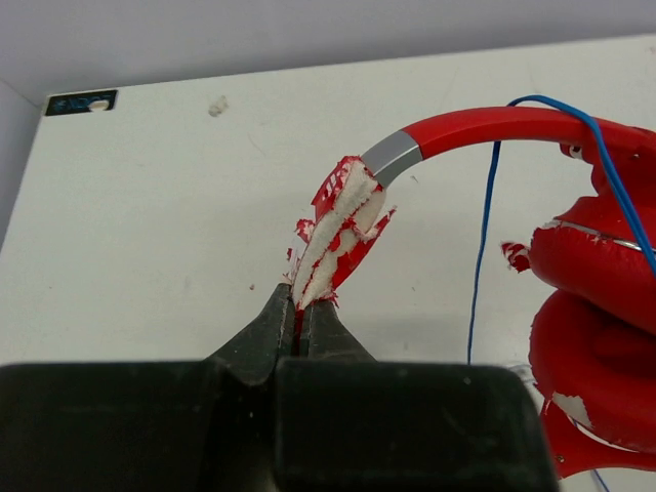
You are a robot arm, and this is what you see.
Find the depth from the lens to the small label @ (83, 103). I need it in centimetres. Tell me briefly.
The small label @ (83, 103) sits 55.7 centimetres from the camera.
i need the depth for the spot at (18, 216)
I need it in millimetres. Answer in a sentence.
The spot at (18, 216) lies at roughly 508 millimetres from the camera.
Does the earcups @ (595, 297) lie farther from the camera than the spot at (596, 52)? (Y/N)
N
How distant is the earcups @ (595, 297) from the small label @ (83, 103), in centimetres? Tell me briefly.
Straight-line distance, the small label @ (83, 103) to the earcups @ (595, 297): 63.8 centimetres.
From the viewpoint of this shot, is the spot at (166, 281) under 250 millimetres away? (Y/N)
N
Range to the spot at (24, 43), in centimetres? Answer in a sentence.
The camera sees the spot at (24, 43) at a depth of 49.8 centimetres.
